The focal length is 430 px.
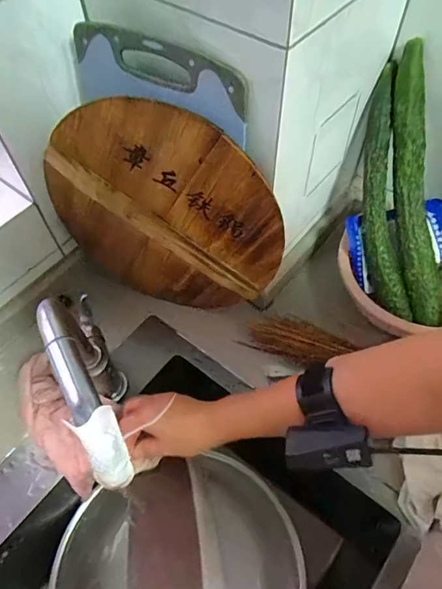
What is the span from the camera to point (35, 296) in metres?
0.64

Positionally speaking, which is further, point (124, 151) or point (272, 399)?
point (124, 151)

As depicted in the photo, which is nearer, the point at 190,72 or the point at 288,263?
the point at 190,72

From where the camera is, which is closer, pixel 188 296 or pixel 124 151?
pixel 124 151

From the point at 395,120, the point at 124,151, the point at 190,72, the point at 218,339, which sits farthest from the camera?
the point at 218,339

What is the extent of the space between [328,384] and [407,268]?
252 mm

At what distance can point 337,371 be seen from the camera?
1.279 ft

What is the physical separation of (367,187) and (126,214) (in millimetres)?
311

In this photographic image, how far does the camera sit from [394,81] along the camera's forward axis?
49.4cm

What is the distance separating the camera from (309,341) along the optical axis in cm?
57.4

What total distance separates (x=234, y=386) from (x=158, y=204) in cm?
26.2

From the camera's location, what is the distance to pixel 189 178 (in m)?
0.46

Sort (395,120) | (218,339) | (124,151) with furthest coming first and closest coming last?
(218,339)
(395,120)
(124,151)

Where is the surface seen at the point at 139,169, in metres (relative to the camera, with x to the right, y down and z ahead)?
(-0.091, -0.140, 0.477)

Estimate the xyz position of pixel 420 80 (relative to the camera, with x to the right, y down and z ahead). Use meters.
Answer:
(0.228, -0.245, 0.488)

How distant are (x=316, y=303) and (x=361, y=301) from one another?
0.09 metres

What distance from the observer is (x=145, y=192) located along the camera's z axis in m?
0.50

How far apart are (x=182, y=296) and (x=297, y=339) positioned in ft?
0.58

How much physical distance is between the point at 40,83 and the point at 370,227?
431 mm

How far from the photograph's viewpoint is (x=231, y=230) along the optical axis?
500mm

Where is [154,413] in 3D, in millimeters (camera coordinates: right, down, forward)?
(-77, 138, 493)

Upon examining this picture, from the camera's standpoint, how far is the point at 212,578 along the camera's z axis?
15.69 inches

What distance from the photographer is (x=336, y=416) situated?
0.38m
